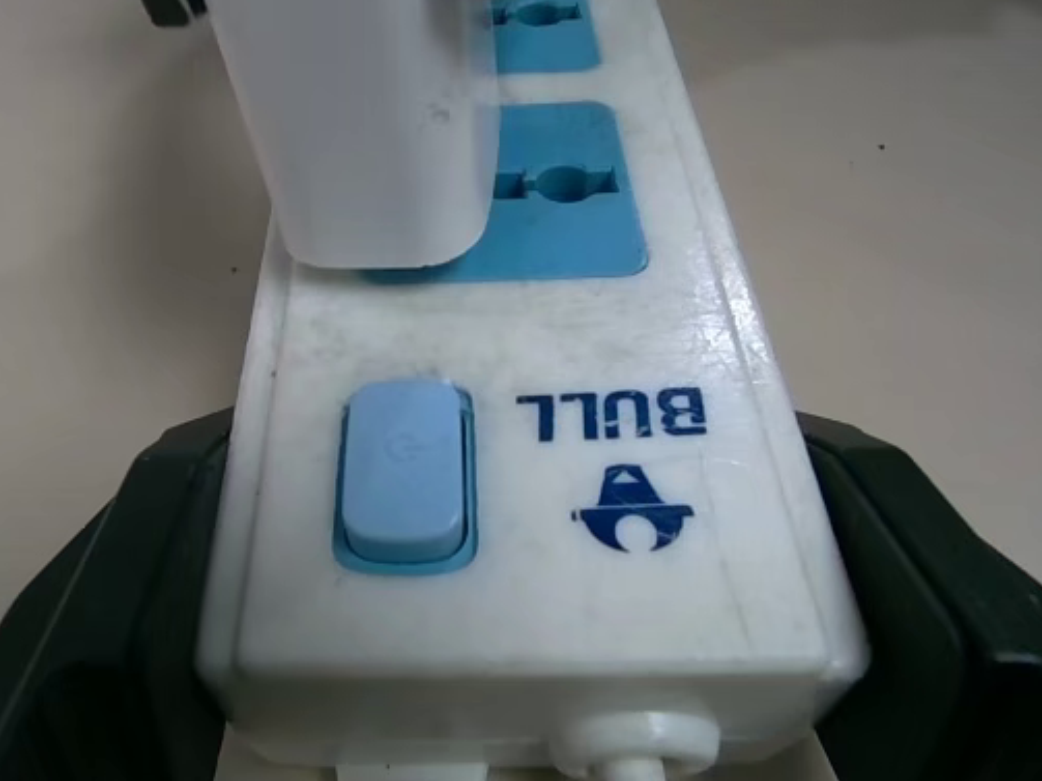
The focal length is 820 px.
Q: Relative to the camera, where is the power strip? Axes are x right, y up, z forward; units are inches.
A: (0.4, -0.3, 3.1)
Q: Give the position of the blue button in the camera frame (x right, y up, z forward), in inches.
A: (0.0, -0.4, 2.9)
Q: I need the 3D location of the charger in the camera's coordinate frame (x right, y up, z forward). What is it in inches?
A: (-0.2, 1.0, 2.7)
